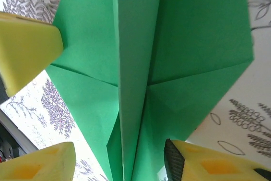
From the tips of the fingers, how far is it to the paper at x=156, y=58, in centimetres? I'd put it at 4.9 centimetres.
